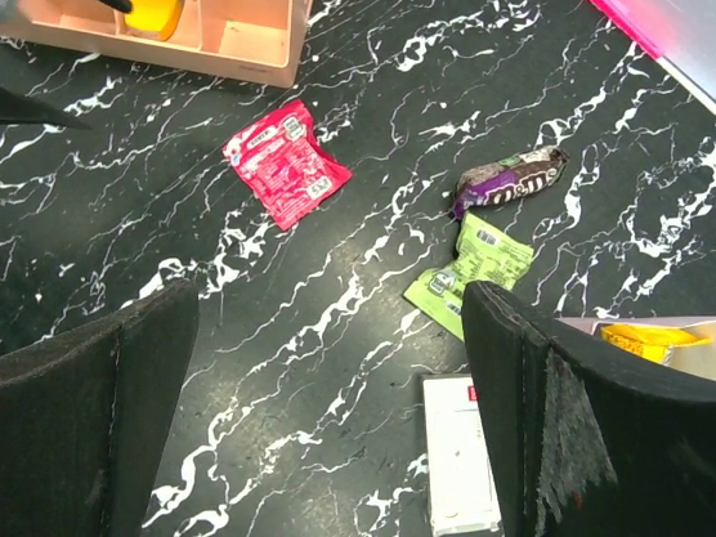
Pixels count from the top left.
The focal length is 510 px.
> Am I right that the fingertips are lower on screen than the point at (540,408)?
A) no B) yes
A
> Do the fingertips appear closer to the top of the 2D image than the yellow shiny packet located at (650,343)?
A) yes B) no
A
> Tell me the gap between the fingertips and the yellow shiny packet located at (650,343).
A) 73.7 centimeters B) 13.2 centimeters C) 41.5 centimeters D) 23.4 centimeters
D
